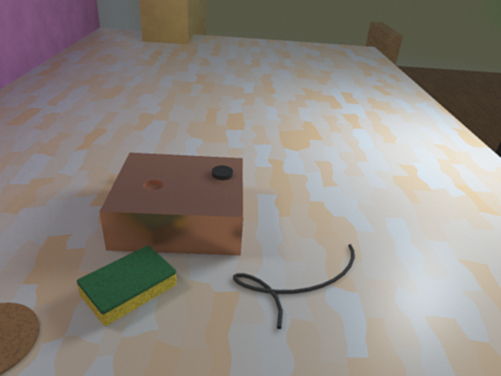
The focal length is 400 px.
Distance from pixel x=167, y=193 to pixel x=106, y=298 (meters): 0.159 m
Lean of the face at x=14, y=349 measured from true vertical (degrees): 90 deg
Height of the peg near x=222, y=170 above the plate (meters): 0.007 m
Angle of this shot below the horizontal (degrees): 32 deg
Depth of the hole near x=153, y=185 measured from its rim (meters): 0.006 m
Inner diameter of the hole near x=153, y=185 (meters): 0.027 m
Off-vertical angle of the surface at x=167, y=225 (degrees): 0 deg
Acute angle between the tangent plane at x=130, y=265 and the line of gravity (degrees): 90 deg
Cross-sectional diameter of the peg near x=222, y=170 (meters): 0.031 m
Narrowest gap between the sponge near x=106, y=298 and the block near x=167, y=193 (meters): 0.014 m
